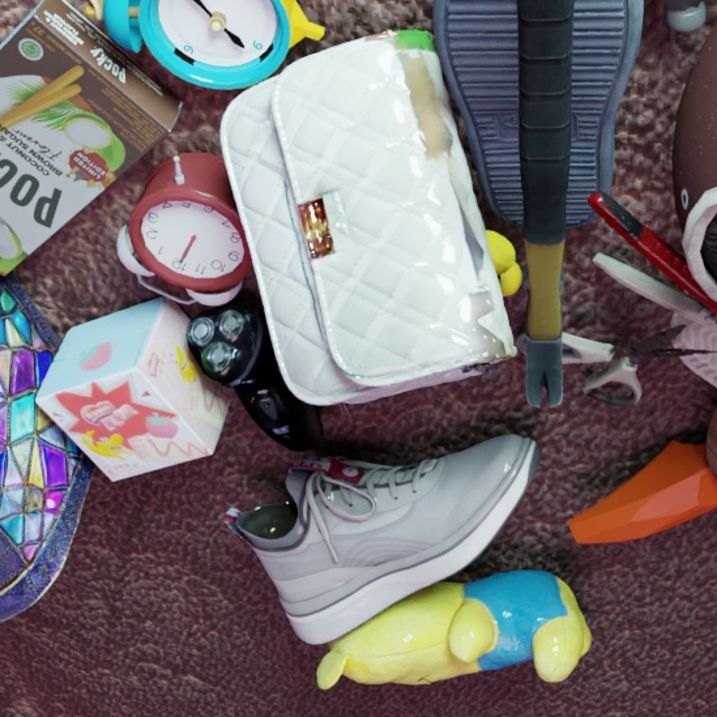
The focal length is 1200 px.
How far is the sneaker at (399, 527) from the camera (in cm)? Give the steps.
Opposite edges: (275, 590), (536, 443)
Real span parallel to the image plane ≈ 22.5 cm
Span in the image = √((536 - 275)² + (590 - 443)²) = 300 px
Distance from the camera = focal length · real span / span in the image = 1200 · 22.5 / 300 = 90.0 cm
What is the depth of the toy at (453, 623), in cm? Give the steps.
Opposite edges: (331, 643), (591, 635)
Real span parallel to the image plane ≈ 21.1 cm
Span in the image = √((591 - 331)² + (643 - 635)²) = 260 px
Distance from the camera = focal length · real span / span in the image = 1200 · 21.1 / 260 = 97.4 cm
